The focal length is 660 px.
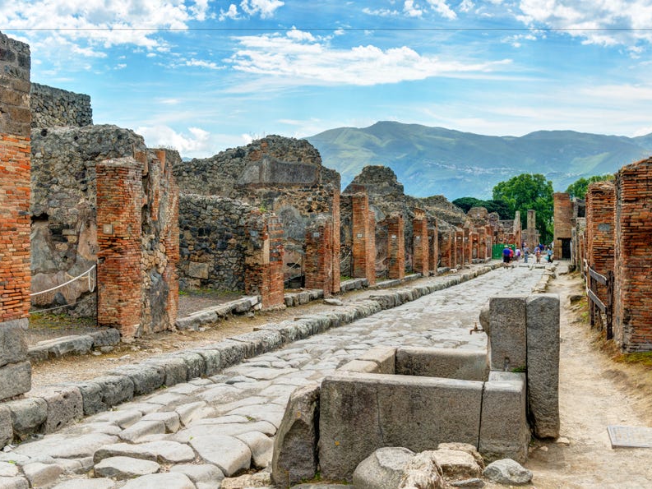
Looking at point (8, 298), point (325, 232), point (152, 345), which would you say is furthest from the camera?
point (325, 232)

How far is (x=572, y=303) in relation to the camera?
17.4 metres

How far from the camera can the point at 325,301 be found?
693 inches

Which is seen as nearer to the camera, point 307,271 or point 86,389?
point 86,389

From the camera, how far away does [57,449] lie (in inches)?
247

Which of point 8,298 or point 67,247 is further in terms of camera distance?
point 67,247

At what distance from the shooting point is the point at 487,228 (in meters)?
50.0

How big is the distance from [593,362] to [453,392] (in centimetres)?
585

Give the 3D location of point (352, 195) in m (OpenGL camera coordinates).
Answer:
(0.90, 1.69, -22.63)

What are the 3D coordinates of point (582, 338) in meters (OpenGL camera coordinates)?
(4.74, -1.73, -12.26)

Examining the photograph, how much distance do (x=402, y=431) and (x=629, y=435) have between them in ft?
7.77

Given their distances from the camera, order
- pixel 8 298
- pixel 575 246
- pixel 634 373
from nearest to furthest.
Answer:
pixel 8 298
pixel 634 373
pixel 575 246

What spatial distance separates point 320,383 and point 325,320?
8.59 m

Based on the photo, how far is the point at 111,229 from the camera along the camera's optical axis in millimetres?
10391

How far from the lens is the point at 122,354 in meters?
9.89

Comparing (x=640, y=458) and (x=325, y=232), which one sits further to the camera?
(x=325, y=232)

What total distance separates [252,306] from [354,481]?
10.1 metres

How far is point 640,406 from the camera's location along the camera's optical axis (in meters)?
7.40

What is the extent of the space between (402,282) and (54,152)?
1443cm

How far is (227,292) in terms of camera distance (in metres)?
16.6

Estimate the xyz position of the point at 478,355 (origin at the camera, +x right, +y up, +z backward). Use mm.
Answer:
(1517, -1107, -6608)

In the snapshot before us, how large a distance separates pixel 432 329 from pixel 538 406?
8.36 m

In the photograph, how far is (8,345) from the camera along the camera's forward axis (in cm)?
703
